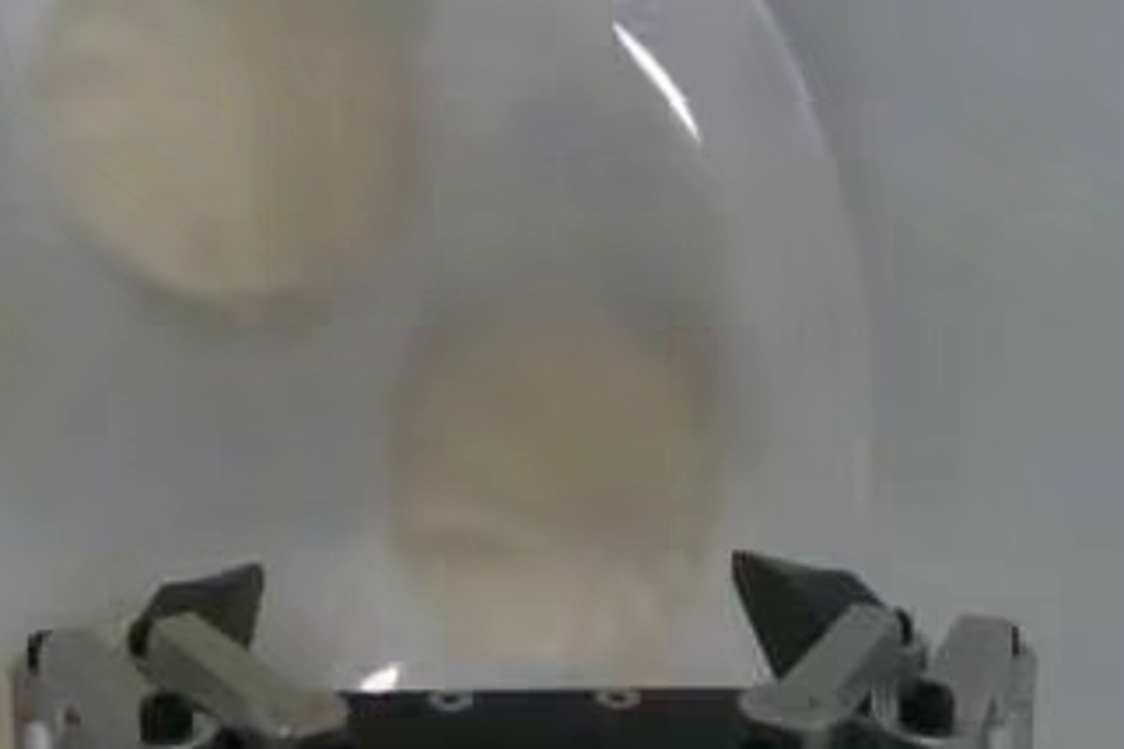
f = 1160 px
**Check whether the width of the baozi is under 20 centimeters. (Y/N)**
Y

**Roughly how far is the baozi at pixel (551, 477) from the plate at pixel (730, 110) in the actual scene, in centimetres? Roughly is fine.**
10

